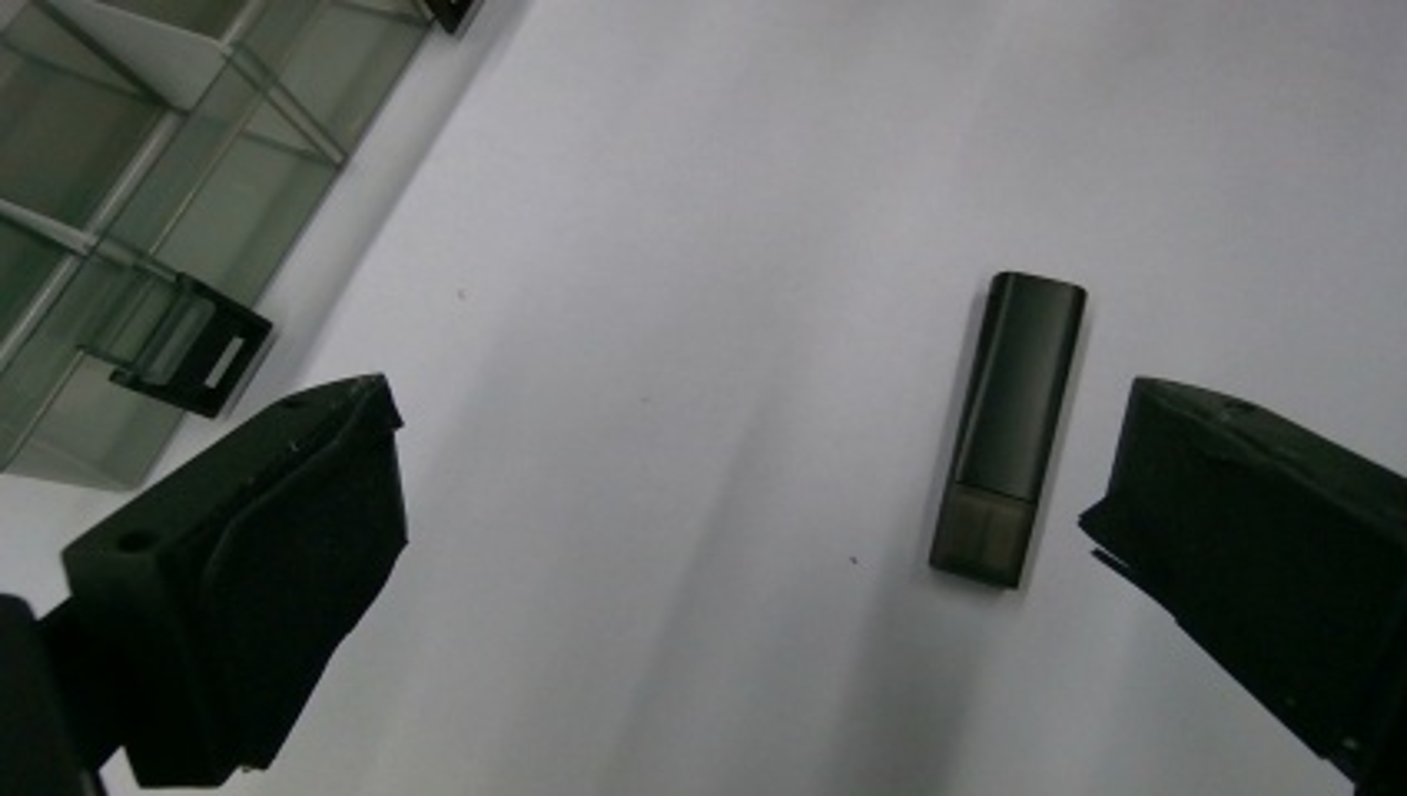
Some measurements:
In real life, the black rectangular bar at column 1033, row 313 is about 0.06 m long.
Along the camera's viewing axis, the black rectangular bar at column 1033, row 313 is 0.14 m out.
